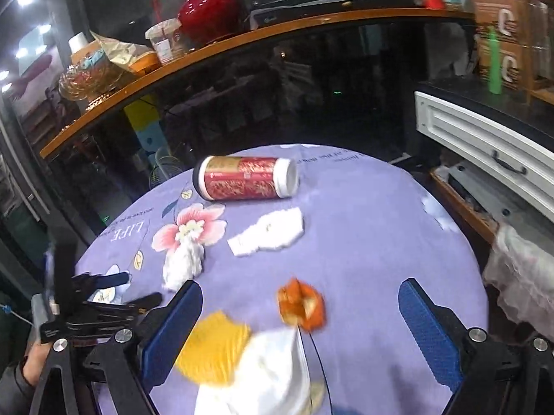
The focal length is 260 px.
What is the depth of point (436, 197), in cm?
87.7
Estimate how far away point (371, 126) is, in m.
1.487
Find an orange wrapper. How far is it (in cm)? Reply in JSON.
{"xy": [302, 304], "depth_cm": 25.0}
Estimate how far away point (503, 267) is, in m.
0.535
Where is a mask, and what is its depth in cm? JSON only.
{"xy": [258, 388], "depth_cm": 16.8}
